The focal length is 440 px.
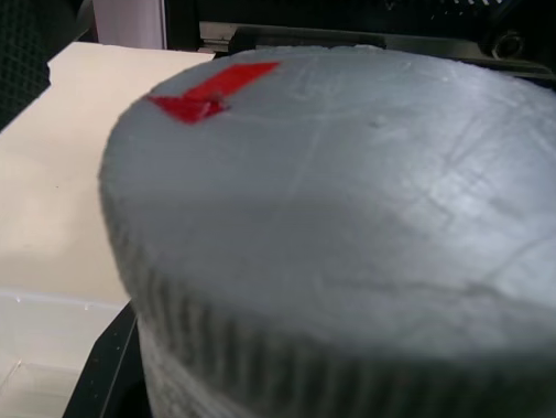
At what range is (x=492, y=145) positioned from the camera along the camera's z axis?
66 mm

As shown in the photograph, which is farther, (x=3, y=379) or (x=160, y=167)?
(x=3, y=379)

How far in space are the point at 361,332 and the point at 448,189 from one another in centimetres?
2.5

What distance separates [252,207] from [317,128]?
0.018 meters

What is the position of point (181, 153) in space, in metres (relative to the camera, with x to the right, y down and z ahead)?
(-0.014, -0.008, 0.064)

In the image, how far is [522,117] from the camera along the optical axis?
70mm

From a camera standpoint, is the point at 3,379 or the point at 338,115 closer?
the point at 338,115

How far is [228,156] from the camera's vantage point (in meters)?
0.064

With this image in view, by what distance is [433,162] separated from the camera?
0.063m

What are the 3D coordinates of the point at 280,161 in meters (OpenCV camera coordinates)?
(0.000, -0.007, 0.063)

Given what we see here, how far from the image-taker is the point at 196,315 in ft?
0.168

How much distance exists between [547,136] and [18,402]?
9.72 inches

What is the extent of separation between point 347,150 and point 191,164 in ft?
0.075

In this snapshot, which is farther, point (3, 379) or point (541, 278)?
point (3, 379)

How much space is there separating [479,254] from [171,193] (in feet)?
0.134

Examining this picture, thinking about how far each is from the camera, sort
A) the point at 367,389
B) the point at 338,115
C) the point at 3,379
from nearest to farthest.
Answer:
the point at 367,389, the point at 338,115, the point at 3,379

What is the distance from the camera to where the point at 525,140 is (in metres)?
0.066

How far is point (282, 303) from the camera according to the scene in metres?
0.050

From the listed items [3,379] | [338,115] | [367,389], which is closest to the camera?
[367,389]

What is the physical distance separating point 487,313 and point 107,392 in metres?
0.052

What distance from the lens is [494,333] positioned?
0.049 metres

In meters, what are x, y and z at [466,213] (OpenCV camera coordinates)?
(0.025, 0.001, 0.058)

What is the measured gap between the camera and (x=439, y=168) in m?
0.063
